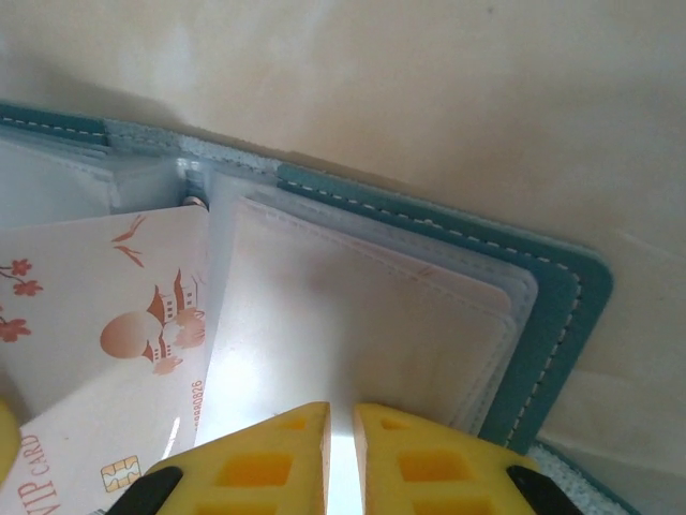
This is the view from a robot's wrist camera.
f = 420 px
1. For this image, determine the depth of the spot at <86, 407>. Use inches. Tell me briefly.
The spot at <86, 407> lies at roughly 3.6 in from the camera.
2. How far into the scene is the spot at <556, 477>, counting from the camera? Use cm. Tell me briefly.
The depth of the spot at <556, 477> is 8.1 cm.
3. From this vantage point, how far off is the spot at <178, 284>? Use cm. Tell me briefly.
The spot at <178, 284> sits 9.2 cm from the camera.
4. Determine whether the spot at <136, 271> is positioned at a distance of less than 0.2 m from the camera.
Yes
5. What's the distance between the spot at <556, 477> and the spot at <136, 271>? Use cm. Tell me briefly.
From the spot at <556, 477> to the spot at <136, 271> it is 9.3 cm.
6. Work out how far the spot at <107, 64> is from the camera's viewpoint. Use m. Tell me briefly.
The camera is separated from the spot at <107, 64> by 0.089 m.
